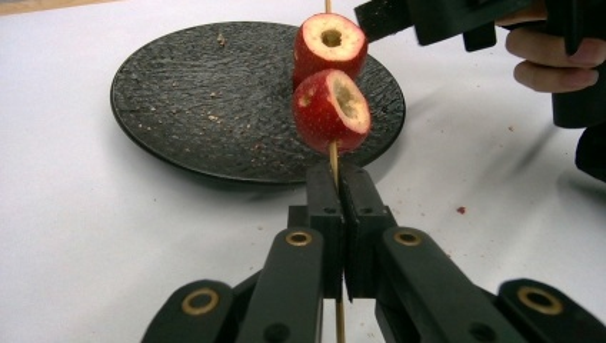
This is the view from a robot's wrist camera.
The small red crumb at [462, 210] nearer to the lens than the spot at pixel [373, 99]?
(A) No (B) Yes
(B)
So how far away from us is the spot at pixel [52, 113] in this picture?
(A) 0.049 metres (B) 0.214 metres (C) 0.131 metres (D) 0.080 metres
(B)
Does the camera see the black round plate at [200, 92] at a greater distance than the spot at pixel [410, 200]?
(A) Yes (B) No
(A)
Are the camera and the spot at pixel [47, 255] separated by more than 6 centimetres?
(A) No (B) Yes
(B)
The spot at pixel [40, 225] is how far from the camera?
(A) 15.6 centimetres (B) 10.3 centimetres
(A)
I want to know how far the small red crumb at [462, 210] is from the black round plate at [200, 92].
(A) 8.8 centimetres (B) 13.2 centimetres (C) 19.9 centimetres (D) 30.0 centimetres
(C)
